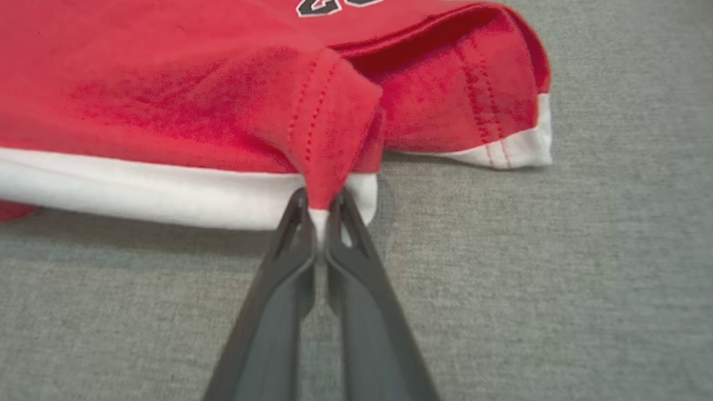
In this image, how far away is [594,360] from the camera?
0.356ft

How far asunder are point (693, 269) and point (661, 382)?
3.3 centimetres

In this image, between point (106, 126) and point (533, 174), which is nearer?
point (106, 126)

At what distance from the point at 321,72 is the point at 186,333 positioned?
82 millimetres

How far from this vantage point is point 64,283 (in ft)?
0.394

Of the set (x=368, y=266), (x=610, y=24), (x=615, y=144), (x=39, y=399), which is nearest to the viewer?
(x=368, y=266)

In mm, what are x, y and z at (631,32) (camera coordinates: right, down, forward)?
(113, -69, 172)

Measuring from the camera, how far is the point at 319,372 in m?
0.107

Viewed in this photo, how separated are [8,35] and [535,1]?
0.702ft

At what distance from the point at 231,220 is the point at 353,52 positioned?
0.062m

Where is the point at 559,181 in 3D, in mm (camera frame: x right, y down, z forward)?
(63, -6, 134)

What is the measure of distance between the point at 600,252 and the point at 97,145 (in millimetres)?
147

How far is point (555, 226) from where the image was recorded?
0.126 metres

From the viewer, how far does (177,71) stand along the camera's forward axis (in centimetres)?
10.4

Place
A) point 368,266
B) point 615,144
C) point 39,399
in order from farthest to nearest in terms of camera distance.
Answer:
point 615,144, point 39,399, point 368,266

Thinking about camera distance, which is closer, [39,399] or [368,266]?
[368,266]

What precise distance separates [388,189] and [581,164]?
2.46 inches

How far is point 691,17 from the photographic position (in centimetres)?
17.7

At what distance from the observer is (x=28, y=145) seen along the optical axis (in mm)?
107

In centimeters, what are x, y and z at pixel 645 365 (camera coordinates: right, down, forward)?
(7.0, 4.0, 10.8)

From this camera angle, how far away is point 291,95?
9.9 cm

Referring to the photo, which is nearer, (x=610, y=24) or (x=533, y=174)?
(x=533, y=174)

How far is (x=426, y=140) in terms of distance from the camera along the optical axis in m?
0.134
